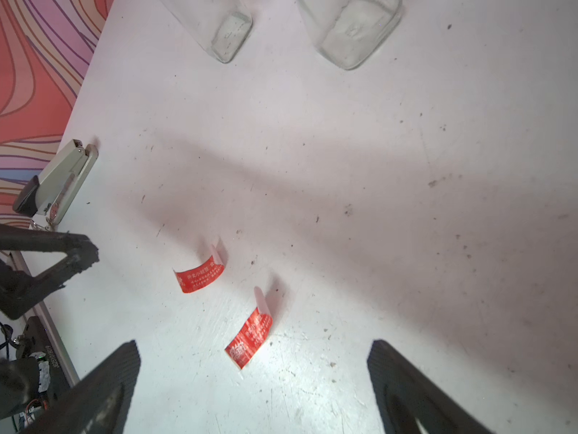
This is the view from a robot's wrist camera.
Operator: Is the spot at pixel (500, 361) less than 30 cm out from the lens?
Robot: Yes
